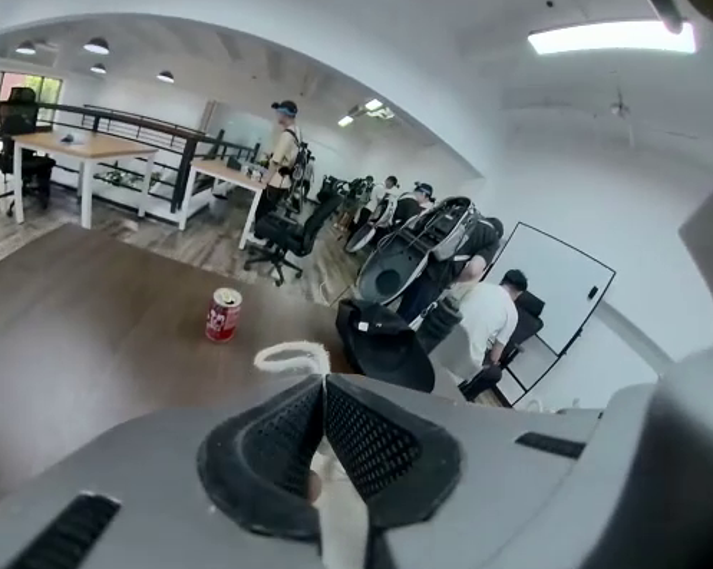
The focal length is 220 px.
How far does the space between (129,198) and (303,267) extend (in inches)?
89.26

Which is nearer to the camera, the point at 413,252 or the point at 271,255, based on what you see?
the point at 413,252

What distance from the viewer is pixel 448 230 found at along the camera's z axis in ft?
3.754

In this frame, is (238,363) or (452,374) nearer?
(238,363)

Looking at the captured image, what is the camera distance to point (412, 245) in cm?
121.3

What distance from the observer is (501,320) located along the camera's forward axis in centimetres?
129.9

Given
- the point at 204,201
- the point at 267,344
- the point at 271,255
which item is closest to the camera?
the point at 267,344

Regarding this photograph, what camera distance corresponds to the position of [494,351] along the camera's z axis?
1366 millimetres

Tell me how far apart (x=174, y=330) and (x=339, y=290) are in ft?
7.492

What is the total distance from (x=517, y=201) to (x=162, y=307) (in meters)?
3.351

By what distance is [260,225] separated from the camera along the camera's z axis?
179.0cm

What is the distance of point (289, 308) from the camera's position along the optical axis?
54.0cm

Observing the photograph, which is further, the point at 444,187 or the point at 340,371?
the point at 444,187

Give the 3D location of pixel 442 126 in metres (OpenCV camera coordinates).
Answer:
(1.080, -1.823, 2.143)

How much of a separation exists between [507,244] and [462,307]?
4.994 ft

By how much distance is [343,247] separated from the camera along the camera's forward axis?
4220mm

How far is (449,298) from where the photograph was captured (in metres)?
0.614

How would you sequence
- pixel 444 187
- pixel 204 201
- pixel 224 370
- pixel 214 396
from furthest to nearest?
pixel 444 187 > pixel 204 201 > pixel 224 370 > pixel 214 396

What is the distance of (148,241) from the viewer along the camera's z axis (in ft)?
4.501

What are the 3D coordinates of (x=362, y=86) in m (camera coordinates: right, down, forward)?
(0.136, -2.029, 1.731)

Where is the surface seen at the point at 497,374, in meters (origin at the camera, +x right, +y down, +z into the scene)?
(1.038, 0.663, 1.438)

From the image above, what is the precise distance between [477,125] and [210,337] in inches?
134.25

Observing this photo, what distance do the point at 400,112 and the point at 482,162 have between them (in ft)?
4.452
